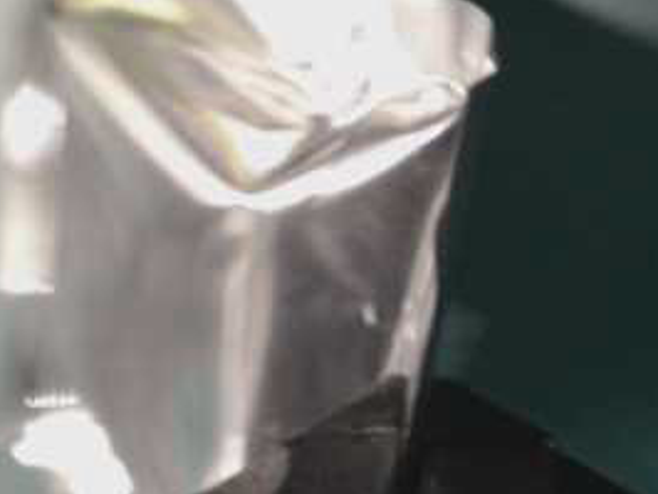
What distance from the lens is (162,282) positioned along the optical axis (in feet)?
0.853

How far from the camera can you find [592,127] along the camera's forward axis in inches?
8.02

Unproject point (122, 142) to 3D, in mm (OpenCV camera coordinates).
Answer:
(-33, -17, 265)

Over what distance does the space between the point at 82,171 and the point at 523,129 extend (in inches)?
3.69

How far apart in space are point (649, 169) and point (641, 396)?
2.8 centimetres

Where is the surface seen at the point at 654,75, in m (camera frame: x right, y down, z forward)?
(0.040, -0.021, 0.196)

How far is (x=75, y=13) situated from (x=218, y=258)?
56 millimetres

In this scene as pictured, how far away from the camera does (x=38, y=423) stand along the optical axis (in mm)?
300

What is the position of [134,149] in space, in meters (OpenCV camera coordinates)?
(-0.031, -0.015, 0.262)

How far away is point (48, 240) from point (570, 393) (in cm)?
11.8

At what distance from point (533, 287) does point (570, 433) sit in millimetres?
20

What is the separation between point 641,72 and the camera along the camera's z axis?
0.648 feet

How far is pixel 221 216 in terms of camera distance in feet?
0.806

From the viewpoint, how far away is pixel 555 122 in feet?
0.684

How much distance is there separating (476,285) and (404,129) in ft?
0.077

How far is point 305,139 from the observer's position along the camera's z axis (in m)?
0.233

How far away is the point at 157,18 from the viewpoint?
10.21 inches

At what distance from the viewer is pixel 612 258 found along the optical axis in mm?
202
